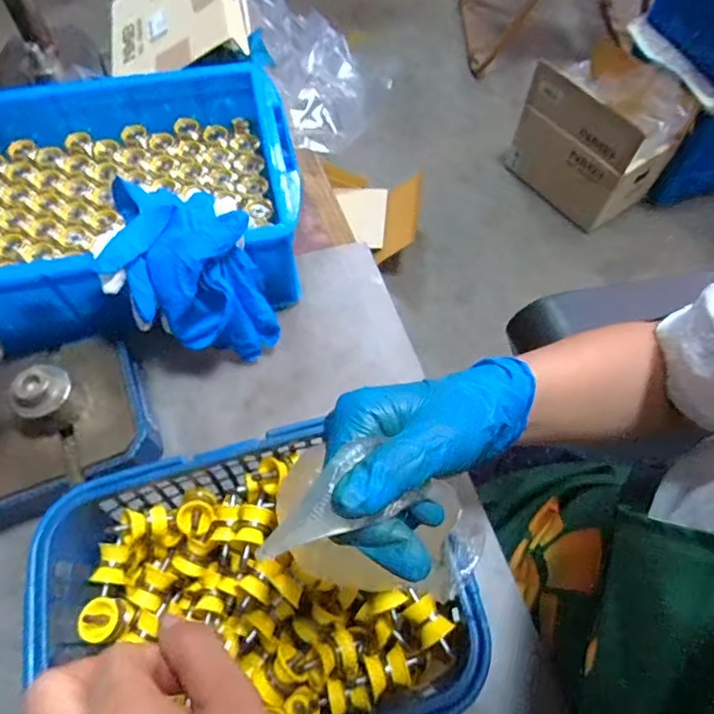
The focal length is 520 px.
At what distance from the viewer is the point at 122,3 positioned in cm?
69.0

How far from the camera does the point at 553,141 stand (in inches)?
47.52

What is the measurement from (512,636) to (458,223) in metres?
1.041

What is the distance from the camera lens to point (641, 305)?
0.525 metres

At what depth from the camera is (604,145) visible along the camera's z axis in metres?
1.150

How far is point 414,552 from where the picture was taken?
0.692 ft

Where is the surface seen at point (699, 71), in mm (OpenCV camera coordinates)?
(717, -598, 1090)

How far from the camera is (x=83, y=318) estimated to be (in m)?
0.469

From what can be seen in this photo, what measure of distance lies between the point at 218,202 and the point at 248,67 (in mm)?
161

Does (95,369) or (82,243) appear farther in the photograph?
(82,243)

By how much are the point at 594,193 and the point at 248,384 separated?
108.5 cm

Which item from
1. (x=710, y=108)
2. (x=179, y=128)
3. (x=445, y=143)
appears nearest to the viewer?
(x=179, y=128)

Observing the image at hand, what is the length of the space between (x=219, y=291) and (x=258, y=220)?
103mm

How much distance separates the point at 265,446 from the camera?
0.341 metres

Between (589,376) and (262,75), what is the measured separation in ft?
1.384

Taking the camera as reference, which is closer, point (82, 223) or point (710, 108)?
point (82, 223)

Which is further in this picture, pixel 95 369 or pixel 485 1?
pixel 485 1

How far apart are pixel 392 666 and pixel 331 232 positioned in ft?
1.382

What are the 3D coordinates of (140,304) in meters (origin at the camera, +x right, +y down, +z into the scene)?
(-0.168, -0.041, 0.404)

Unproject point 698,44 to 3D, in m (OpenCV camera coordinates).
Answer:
(0.698, -0.638, 1.063)

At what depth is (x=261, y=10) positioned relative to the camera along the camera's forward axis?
752 mm

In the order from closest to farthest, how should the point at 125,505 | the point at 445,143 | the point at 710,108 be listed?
the point at 125,505 < the point at 710,108 < the point at 445,143

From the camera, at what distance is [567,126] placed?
1151 mm
